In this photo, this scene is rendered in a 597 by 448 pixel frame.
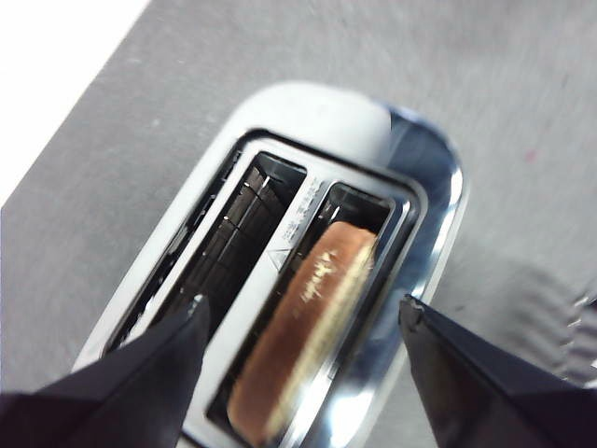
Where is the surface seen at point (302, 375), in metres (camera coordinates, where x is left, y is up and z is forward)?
(0.001, -0.063, 0.177)

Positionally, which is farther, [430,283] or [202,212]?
[202,212]

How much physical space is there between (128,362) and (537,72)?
468mm

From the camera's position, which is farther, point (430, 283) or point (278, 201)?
point (278, 201)

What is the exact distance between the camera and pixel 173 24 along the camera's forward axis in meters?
0.56

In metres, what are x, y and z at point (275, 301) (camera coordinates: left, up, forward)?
(0.016, -0.041, 0.227)

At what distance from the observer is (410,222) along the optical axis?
0.722 ft

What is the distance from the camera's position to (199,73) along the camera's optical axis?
0.52 metres

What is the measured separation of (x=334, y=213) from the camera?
0.24m

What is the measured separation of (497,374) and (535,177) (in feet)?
1.19

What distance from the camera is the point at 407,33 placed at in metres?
0.48

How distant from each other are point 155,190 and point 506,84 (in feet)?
1.28

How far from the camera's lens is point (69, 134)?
536 mm

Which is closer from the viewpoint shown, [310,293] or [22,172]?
[310,293]

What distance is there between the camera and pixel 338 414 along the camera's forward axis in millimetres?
198

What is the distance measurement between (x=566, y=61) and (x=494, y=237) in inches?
7.82

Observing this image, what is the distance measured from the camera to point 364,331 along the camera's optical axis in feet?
0.67

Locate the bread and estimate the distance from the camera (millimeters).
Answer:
(308, 327), 174 millimeters
